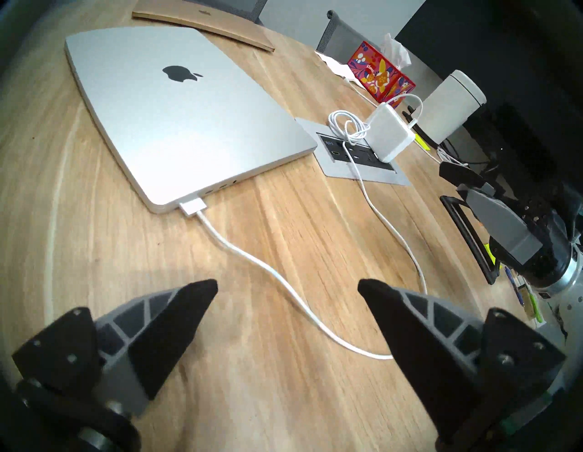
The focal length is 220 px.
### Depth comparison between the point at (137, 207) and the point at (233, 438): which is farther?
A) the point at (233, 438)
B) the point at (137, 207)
B) the point at (137, 207)

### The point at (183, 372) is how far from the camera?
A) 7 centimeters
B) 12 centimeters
B) 12 centimeters

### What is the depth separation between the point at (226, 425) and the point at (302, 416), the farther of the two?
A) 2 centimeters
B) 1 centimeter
A) 2 centimeters

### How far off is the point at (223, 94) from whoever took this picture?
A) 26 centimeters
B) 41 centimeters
A) 26 centimeters

